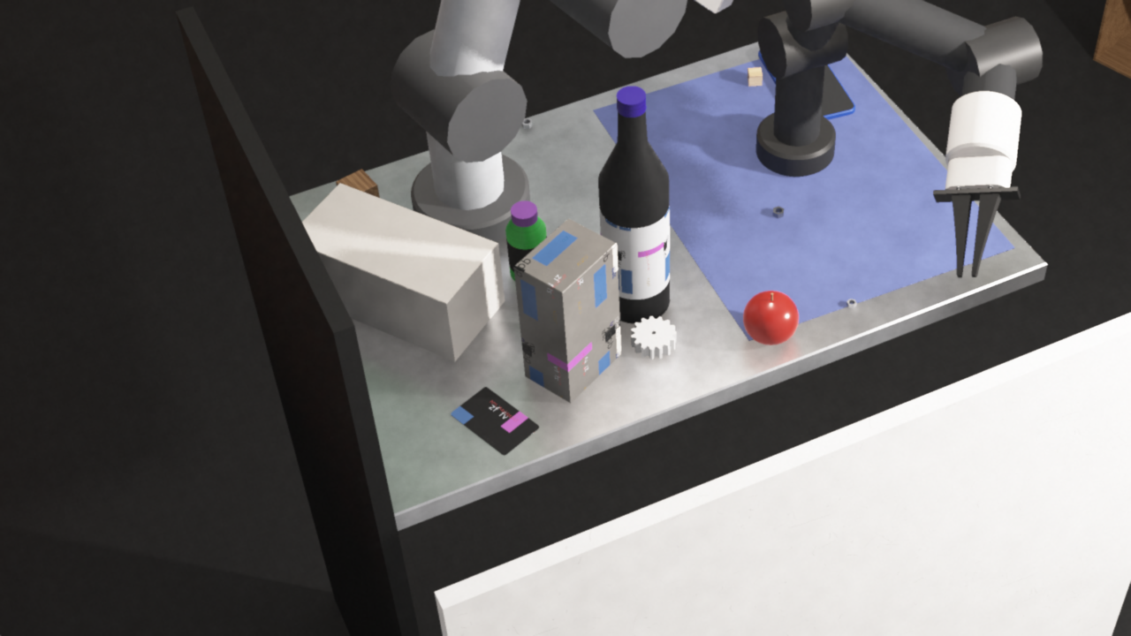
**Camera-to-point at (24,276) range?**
10.6 ft

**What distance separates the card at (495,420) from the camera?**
5.9 ft

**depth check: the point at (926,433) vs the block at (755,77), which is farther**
the block at (755,77)

